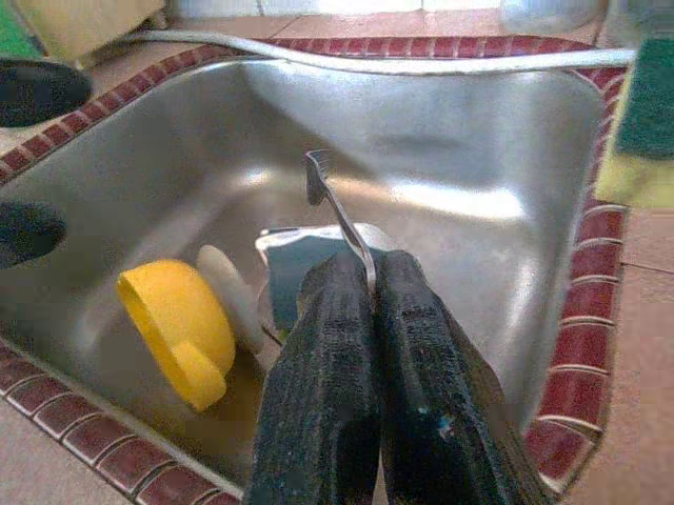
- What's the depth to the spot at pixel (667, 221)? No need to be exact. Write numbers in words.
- Fifteen centimetres.
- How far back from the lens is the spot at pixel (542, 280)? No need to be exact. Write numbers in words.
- Thirty centimetres.
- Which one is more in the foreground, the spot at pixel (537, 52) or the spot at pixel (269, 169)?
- The spot at pixel (537, 52).
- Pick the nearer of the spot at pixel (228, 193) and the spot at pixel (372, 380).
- The spot at pixel (372, 380).
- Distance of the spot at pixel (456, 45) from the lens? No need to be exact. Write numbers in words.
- Thirty-one centimetres.
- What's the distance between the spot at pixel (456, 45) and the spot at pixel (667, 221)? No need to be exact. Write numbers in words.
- Twenty-one centimetres.
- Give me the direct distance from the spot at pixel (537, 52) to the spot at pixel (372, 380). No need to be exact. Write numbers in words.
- Twenty-nine centimetres.
